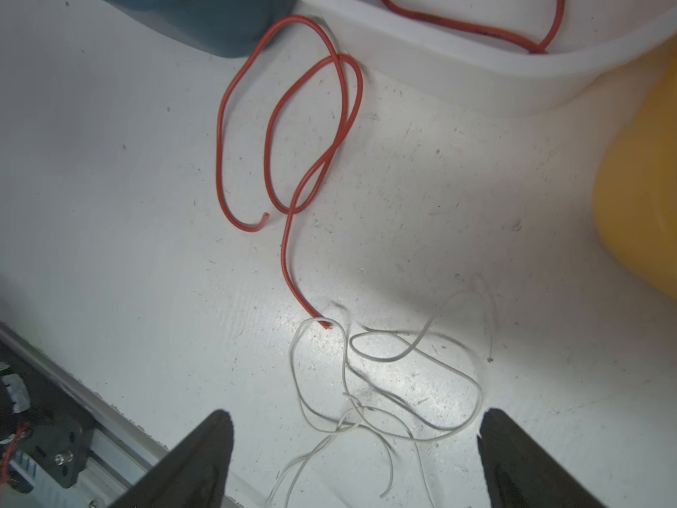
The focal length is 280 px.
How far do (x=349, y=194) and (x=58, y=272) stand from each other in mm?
301

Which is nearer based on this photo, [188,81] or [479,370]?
[479,370]

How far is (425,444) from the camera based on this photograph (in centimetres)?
16.2

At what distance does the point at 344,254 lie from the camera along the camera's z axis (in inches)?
7.13

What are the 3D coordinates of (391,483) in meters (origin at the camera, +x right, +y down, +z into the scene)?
(0.032, 0.130, 0.167)

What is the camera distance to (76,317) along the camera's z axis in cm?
27.3

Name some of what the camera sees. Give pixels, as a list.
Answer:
- red-brown cable (218, 149)
- tangled white cable (292, 356)

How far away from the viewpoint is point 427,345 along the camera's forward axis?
162mm

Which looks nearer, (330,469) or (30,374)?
(330,469)

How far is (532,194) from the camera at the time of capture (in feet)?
0.475

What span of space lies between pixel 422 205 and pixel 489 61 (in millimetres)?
73

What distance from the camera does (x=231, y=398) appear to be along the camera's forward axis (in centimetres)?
21.1

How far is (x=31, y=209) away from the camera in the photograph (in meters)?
0.295

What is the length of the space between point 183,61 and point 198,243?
129 mm

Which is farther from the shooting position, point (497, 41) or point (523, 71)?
point (497, 41)

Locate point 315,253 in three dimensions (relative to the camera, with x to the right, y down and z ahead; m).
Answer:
(-0.014, 0.001, 0.188)

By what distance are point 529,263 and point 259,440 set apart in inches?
8.07

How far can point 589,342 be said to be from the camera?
135 millimetres
